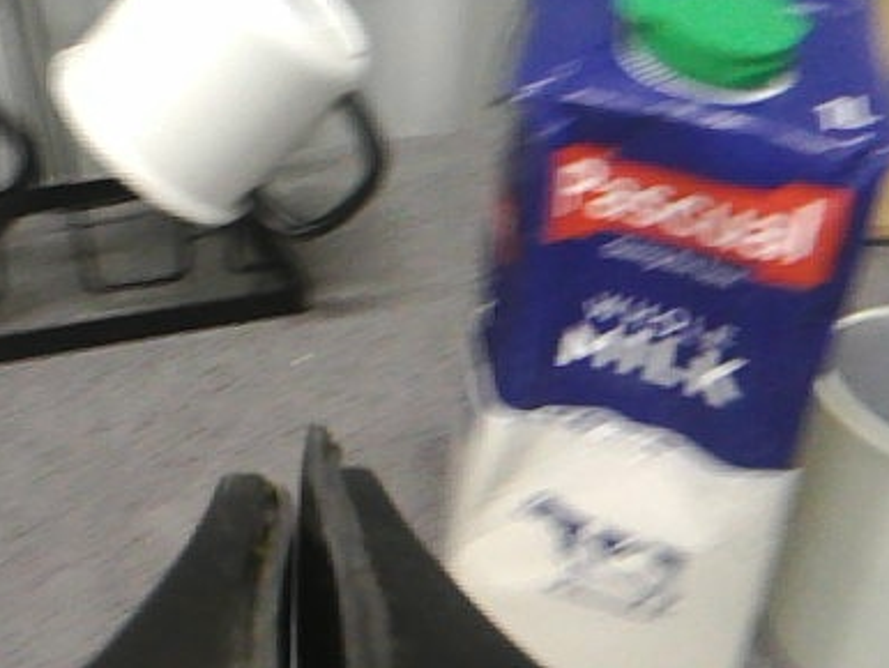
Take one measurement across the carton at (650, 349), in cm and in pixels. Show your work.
Physical size ~ 7.2 cm
Edge pixels: (480, 323), (817, 376)
Apparent size = sqrt((817 - 480)**2 + (376 - 323)**2) = 341 px
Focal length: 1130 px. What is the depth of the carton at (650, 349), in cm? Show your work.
Depth = focal length * physical size / apparent size = 1130 * 7.2 / 341 = 23.9 cm
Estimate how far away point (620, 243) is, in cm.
23.3
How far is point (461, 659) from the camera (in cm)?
7.6
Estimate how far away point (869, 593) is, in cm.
29.9
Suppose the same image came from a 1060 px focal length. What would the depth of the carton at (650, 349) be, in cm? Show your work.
Depth = focal length * physical size / apparent size = 1060 * 7.2 / 341 = 22.4 cm
